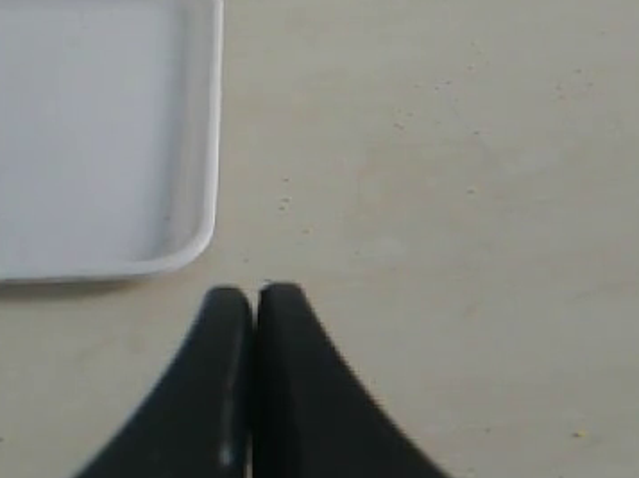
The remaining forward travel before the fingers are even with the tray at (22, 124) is 33 centimeters.
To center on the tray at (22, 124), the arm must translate left.
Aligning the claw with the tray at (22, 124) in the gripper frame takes 12 centimeters left and 10 centimeters down.
